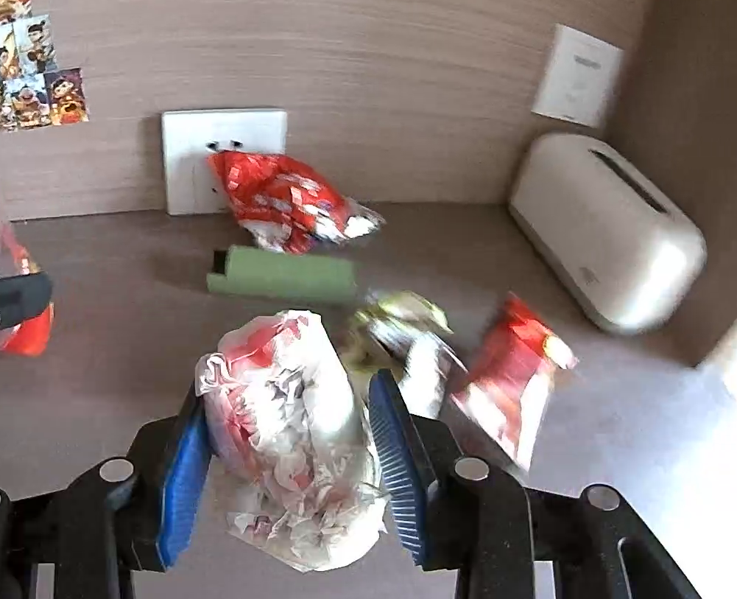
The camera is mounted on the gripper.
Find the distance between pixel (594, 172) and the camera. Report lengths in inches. 12.4 inches
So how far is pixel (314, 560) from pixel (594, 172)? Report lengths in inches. 13.1 inches
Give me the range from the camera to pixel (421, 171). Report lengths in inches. 14.2 inches
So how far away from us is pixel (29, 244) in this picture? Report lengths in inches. 10.0 inches
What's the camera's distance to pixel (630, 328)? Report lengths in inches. 12.2 inches
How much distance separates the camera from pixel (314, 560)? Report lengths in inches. 3.6 inches
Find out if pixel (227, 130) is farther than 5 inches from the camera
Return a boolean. true
